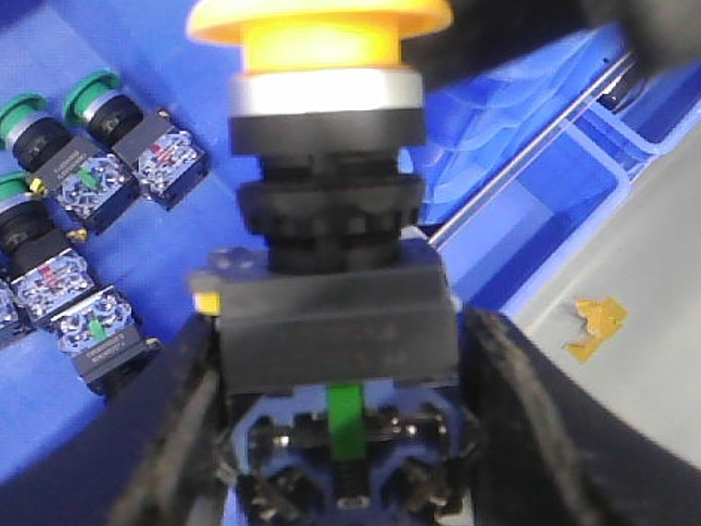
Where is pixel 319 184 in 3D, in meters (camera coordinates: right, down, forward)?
(-0.004, -0.011, 0.103)

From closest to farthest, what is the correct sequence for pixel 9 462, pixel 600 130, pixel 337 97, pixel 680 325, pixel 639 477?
pixel 639 477 < pixel 337 97 < pixel 9 462 < pixel 600 130 < pixel 680 325

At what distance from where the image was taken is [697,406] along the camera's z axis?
1.198 meters

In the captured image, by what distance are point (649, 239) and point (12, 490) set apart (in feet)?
4.465

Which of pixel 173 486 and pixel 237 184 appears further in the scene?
pixel 237 184

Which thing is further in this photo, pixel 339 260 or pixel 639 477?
pixel 339 260

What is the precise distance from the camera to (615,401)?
119.7cm

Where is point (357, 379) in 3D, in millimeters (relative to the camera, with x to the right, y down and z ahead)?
(1, 16, 103)

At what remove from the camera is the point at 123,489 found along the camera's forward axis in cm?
6.2

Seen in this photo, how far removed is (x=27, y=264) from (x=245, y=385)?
29.1 centimetres

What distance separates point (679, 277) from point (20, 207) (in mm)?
1166

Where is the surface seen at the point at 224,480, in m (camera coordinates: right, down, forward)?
(-0.018, 0.031, 0.108)

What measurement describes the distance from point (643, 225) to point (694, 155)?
0.191 meters

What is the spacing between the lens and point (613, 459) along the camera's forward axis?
7.4cm

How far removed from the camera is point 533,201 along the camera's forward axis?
106.6 centimetres

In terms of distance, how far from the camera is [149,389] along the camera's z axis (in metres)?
0.082

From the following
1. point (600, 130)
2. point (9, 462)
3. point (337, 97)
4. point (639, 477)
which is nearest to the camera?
point (639, 477)

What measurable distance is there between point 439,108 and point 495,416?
0.788ft

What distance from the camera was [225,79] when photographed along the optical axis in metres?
0.306

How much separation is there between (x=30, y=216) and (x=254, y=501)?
299 mm

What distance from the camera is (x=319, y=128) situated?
10.0cm

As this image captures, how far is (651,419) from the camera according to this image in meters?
1.190

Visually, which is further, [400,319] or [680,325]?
[680,325]
